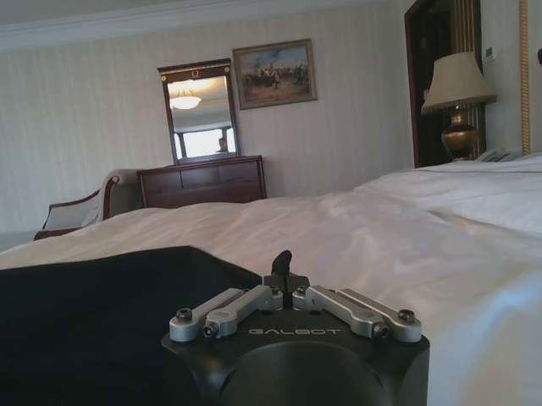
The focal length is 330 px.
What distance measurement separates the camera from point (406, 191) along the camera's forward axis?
3.294 feet

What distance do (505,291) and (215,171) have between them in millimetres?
2841

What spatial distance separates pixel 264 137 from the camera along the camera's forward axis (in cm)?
345.6

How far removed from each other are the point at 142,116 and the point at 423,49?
288.4cm

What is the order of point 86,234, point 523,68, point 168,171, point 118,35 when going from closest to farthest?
1. point 86,234
2. point 523,68
3. point 168,171
4. point 118,35

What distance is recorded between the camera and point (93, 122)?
3453mm

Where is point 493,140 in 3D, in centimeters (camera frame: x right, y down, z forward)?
(149.4, -43.6, 218.4)

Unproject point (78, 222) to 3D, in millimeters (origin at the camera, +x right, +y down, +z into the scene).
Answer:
(-1926, 169, 3349)

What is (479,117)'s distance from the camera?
224.3cm

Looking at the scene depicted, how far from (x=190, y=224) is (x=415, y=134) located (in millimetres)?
3031

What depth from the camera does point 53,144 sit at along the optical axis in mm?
3483

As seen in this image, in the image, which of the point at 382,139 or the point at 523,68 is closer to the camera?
the point at 523,68

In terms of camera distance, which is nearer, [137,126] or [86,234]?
[86,234]

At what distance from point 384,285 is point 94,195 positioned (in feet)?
11.911

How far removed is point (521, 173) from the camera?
2.103 feet

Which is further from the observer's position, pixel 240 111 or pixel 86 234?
pixel 240 111

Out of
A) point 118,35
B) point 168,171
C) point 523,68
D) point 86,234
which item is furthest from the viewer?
point 118,35

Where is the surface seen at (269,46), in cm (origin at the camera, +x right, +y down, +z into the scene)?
(1.8, -162.3, 333.8)

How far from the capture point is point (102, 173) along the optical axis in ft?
11.526

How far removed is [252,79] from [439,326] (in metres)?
3.417

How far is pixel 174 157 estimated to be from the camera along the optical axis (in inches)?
134.51

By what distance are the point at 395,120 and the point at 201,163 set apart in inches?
79.60

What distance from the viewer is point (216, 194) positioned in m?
3.042
